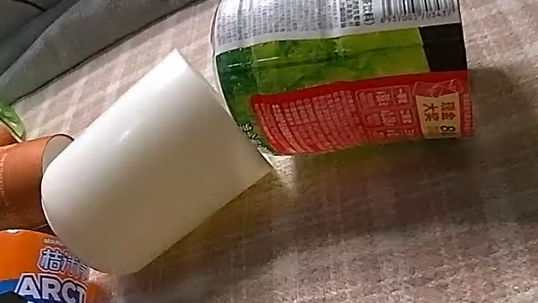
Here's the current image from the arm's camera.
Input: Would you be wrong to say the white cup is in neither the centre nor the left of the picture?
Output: Yes.
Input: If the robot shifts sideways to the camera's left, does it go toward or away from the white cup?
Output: Toward.
